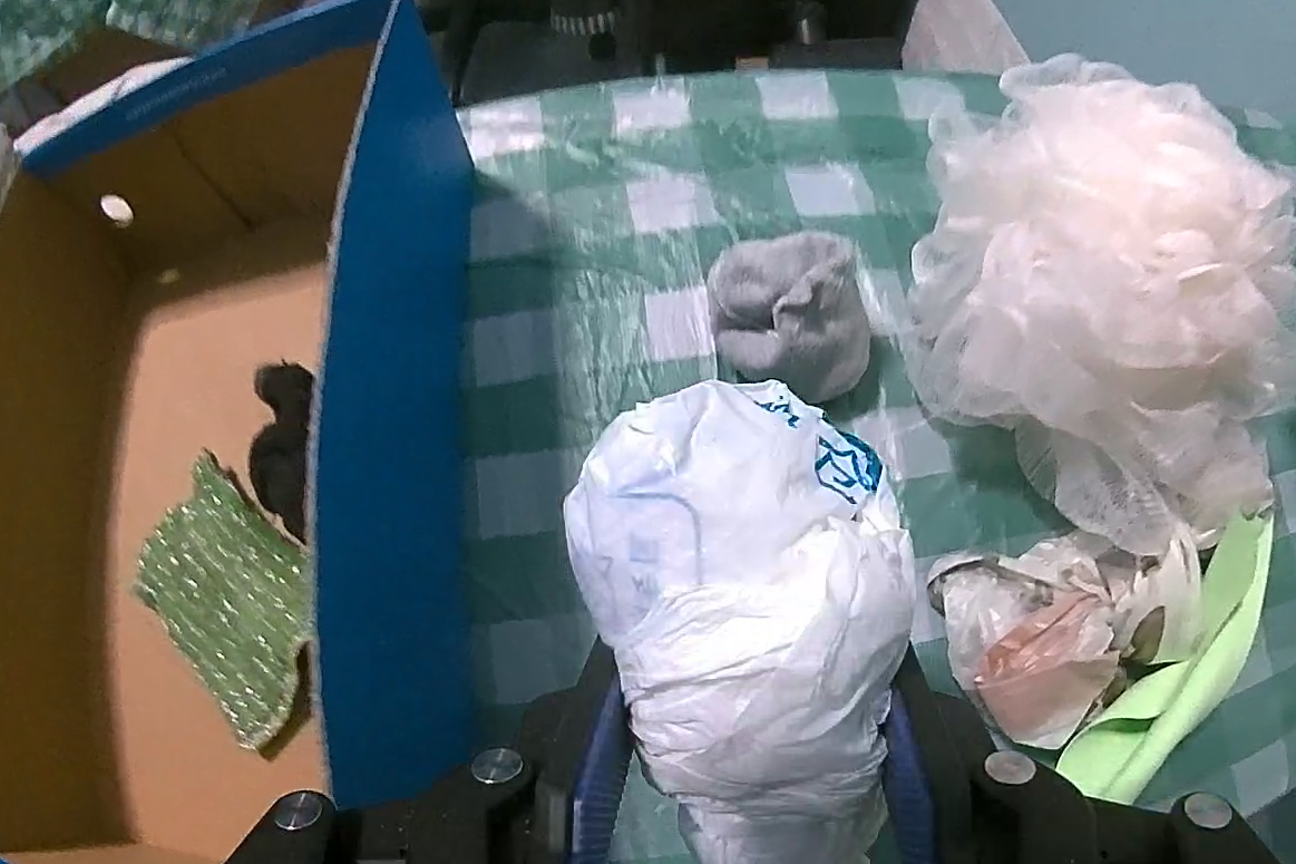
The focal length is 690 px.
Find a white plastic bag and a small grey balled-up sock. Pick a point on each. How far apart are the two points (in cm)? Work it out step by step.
White plastic bag: pixel (737, 542), depth ≈ 8.8 cm
Small grey balled-up sock: pixel (786, 310), depth ≈ 21.3 cm
Difference across the image ≈ 6.0 cm
Depth difference = 21.3 - 8.8 = 12.5 cm
Total distance = √(difference across the image² + depth difference²) = √(6.0² + 12.5²) = 13.9 cm
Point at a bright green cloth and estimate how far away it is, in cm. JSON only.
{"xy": [1114, 758], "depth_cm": 19.2}
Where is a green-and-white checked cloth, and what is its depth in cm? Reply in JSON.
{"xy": [613, 194], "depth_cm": 27.4}
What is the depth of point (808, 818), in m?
0.091
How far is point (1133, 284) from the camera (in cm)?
17.0
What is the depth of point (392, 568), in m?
0.157
